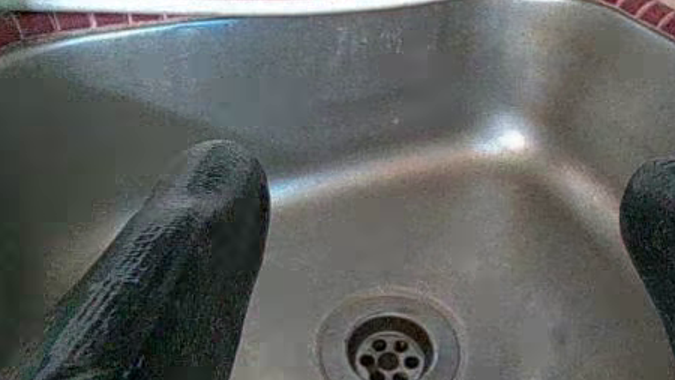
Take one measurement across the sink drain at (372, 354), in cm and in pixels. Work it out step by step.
Physical size ≈ 7.8 cm
Edge pixels: (320, 354), (458, 354)
Size in the image = 458 − 320 = 138 px
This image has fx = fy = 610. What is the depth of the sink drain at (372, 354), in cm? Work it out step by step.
Distance from the camera = focal length × physical size / size in the image = 610 × 7.8 / 138 = 34.5 cm
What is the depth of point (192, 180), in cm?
8.4
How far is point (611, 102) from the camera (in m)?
0.408
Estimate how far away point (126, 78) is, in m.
0.341
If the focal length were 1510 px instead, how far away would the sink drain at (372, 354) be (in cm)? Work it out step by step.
Distance from the camera = focal length × physical size / size in the image = 1510 × 7.8 / 138 = 85.3 cm
